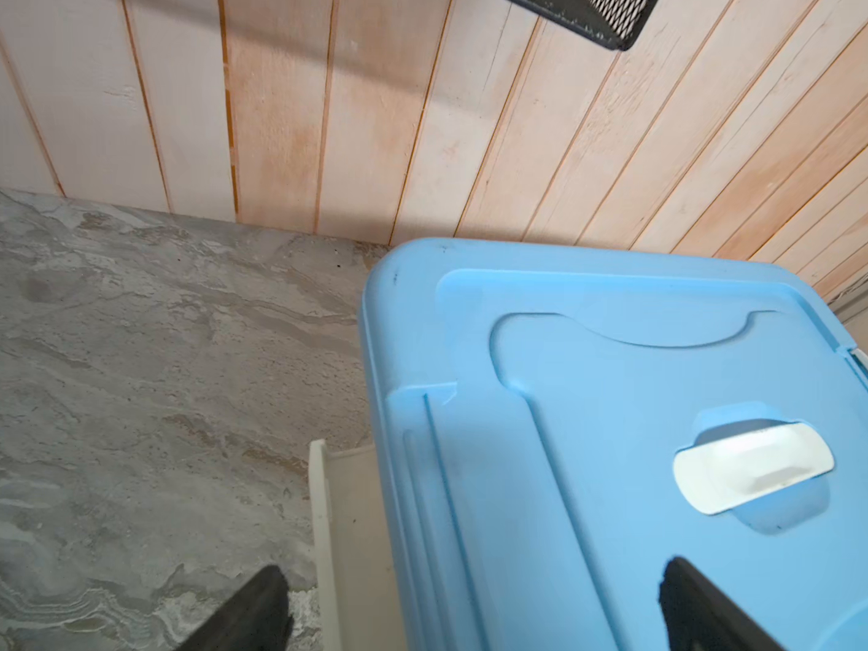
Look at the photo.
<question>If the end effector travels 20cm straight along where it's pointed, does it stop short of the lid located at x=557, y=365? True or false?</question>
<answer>false</answer>
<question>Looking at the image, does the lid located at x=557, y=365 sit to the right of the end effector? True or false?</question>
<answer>true</answer>
